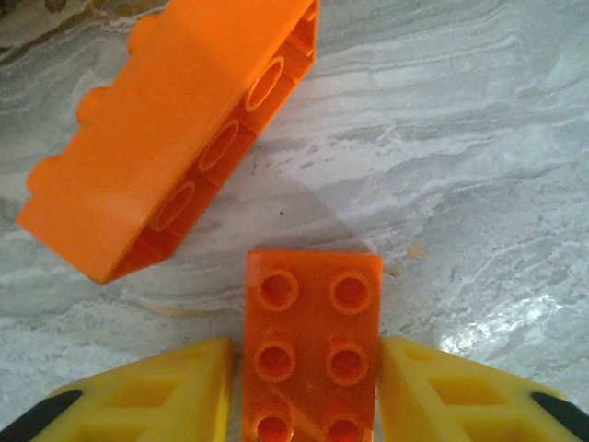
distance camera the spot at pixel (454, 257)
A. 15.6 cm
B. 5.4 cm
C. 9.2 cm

C

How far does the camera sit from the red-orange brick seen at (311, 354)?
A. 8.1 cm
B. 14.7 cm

A

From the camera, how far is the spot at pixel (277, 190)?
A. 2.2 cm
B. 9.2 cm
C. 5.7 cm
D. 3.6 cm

B

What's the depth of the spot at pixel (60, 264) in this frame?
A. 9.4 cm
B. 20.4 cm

A

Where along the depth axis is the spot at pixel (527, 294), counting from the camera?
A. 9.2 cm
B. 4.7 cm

A

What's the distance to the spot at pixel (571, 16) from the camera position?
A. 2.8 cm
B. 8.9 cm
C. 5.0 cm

B

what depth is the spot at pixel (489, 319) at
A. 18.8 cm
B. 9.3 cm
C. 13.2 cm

B

